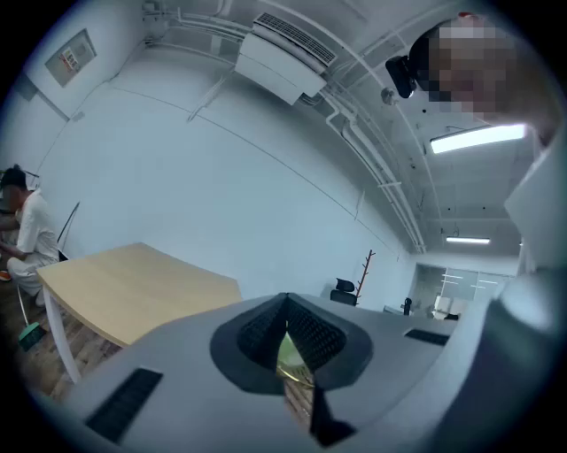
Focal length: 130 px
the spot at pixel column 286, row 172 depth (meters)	1.42
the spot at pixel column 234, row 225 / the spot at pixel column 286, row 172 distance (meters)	0.80
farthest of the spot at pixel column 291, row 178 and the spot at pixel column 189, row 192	spot at pixel column 291, row 178
